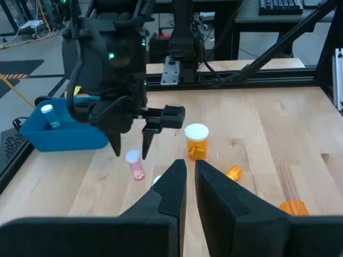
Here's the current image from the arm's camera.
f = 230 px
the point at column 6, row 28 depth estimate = 407 cm
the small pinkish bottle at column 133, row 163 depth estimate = 41 cm
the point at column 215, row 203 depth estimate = 7 cm
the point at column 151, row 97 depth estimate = 66 cm
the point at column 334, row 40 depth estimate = 55 cm
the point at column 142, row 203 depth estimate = 7 cm
